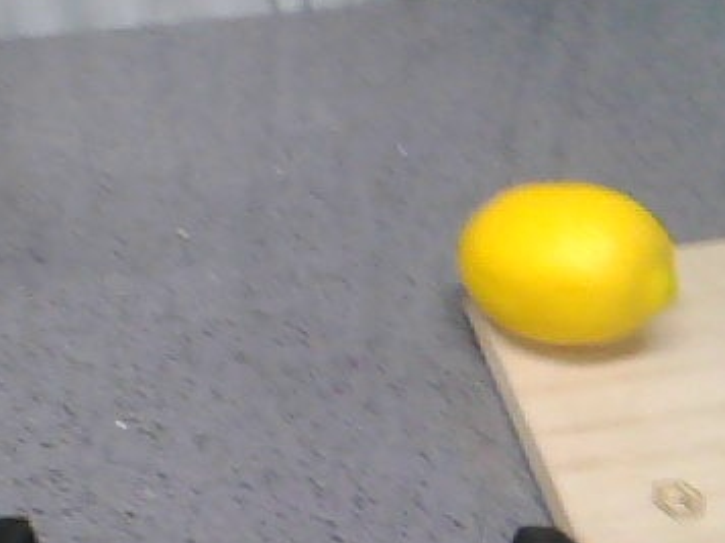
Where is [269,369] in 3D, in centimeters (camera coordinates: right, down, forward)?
(-4.1, 4.4, 44.5)

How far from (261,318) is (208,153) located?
147 millimetres

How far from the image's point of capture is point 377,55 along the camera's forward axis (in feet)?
2.193

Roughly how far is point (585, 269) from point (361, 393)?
110 mm

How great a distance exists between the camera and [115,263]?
0.503m

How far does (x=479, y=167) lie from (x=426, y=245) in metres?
0.077

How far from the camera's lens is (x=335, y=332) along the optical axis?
0.463 meters

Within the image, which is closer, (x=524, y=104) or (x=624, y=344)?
(x=624, y=344)

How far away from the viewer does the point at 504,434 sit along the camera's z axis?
0.417 metres

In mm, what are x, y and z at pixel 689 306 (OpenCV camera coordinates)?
(140, 15, 450)

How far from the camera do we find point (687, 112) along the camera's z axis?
0.608 meters

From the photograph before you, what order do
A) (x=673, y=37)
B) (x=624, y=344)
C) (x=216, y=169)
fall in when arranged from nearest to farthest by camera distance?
(x=624, y=344)
(x=216, y=169)
(x=673, y=37)

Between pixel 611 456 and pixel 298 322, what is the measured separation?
0.512 feet

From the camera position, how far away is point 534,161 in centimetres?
57.2

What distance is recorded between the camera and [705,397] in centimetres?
40.7

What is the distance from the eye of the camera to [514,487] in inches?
15.59

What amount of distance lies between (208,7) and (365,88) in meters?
0.156

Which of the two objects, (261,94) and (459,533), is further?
(261,94)

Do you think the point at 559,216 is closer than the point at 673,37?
Yes

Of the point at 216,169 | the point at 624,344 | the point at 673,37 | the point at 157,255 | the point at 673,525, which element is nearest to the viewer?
the point at 673,525

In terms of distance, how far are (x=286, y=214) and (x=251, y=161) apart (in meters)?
0.056

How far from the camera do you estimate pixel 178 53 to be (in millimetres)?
675

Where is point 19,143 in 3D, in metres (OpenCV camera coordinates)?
(-0.204, -0.077, 0.588)
